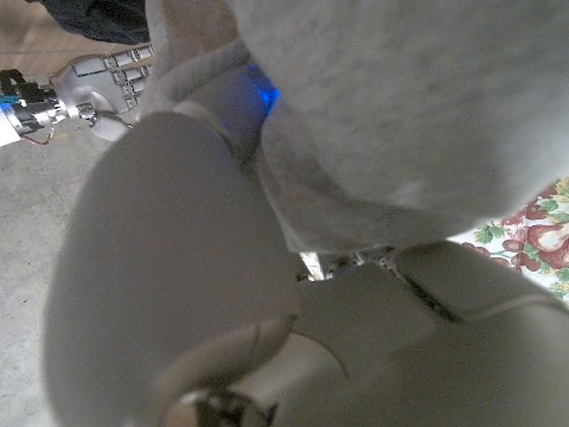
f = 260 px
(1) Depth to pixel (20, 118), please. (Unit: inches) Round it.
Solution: 14
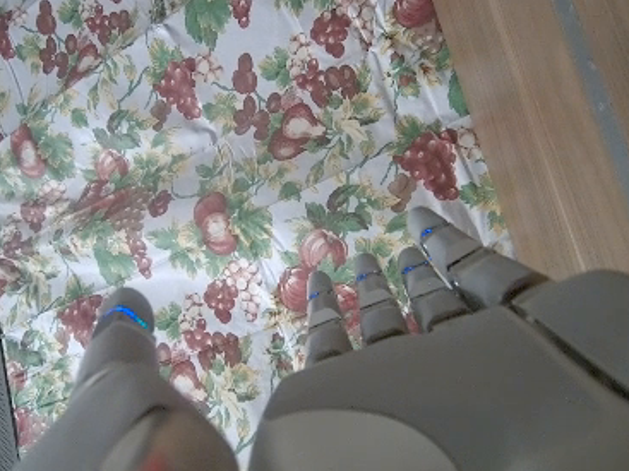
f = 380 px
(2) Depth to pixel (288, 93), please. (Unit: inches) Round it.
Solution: 24
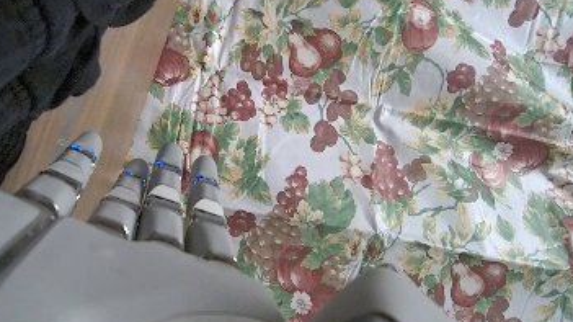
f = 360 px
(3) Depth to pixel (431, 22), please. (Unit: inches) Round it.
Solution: 25
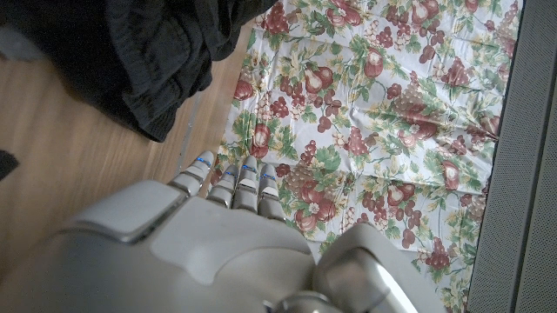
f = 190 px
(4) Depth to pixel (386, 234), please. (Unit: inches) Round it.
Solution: 23
